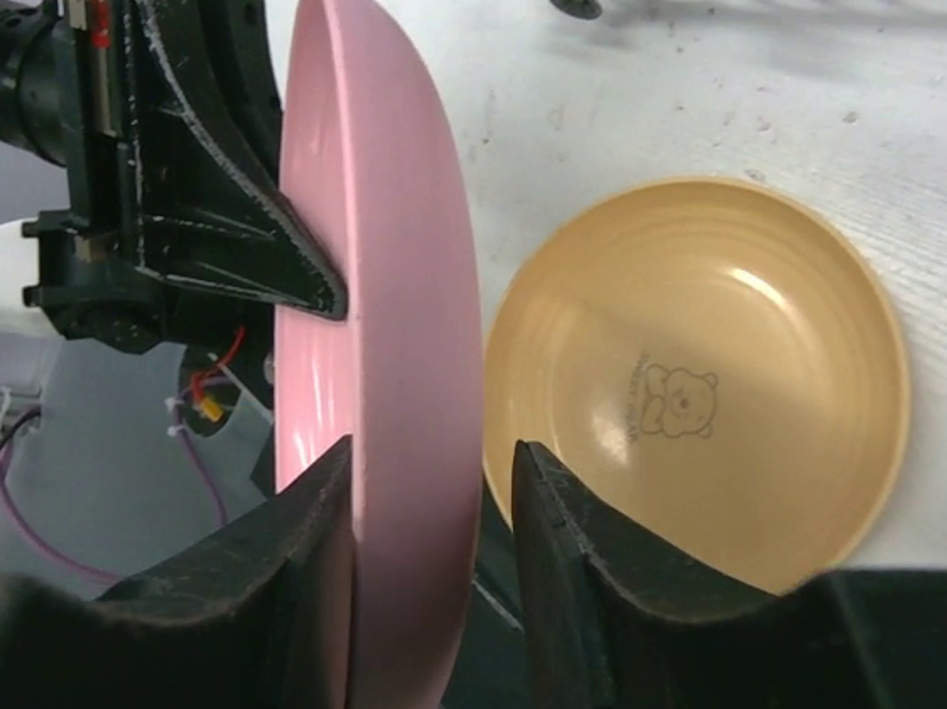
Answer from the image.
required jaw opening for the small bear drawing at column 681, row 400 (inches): 1.3
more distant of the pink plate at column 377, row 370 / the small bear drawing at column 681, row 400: small bear drawing
